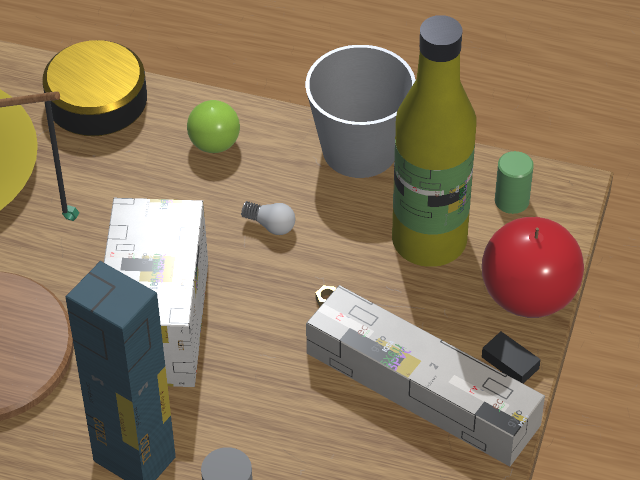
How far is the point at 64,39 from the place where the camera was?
9.223 feet

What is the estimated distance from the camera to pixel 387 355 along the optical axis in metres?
1.480

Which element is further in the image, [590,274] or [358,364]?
[590,274]

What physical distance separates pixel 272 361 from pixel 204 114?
0.227 m

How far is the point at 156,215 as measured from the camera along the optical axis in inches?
59.74

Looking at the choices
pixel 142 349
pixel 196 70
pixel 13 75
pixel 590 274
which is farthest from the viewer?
pixel 196 70

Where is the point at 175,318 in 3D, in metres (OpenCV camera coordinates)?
(-0.104, 0.057, 1.456)

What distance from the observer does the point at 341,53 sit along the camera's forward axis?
5.338 ft

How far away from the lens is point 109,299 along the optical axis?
1314 millimetres

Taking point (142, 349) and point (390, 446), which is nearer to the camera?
point (142, 349)

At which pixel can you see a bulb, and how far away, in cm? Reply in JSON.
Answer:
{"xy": [270, 216], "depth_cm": 158.7}

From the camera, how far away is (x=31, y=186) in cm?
163.9

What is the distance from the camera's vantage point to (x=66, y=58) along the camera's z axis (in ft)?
5.516

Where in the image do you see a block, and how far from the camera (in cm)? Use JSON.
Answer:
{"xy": [510, 357], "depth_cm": 151.2}

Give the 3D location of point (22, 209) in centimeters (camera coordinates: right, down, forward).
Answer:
(-24.0, -2.5, 162.3)

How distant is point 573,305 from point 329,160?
9.29 inches

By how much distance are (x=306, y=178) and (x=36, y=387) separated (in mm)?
295

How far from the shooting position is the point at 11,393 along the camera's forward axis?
58.73 inches

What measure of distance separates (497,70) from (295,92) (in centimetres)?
28.0
